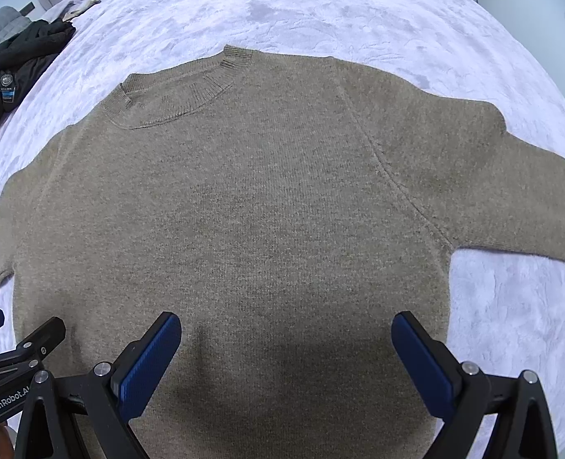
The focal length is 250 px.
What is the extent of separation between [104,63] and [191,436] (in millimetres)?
466

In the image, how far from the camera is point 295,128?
185 mm

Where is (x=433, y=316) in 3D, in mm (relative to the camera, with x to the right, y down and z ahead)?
(96, 54, 134)

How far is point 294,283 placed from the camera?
0.483 feet

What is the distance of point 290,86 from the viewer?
197 mm

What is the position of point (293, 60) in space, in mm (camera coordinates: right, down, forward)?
(10, -165, 207)

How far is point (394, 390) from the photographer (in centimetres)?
12.1

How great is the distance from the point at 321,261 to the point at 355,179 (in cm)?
6.2

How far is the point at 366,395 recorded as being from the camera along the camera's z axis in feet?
0.399

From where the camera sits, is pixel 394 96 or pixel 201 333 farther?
pixel 394 96

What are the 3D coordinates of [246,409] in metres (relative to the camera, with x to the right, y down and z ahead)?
(-0.022, 0.107, 0.123)

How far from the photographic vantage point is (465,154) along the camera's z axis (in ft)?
0.531

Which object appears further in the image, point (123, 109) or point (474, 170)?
point (123, 109)

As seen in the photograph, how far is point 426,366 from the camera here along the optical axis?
6.8 cm

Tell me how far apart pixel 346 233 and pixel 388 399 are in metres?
0.110

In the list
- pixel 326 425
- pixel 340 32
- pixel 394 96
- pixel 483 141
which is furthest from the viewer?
pixel 340 32

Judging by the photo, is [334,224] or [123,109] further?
[123,109]

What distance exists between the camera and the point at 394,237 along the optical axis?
154 mm

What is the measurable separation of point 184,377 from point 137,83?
0.953ft

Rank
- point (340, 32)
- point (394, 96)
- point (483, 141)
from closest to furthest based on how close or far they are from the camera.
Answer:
point (483, 141)
point (394, 96)
point (340, 32)

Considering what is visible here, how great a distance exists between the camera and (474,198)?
0.159 m

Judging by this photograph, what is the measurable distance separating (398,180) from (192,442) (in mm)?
233

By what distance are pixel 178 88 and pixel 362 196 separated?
0.203 metres
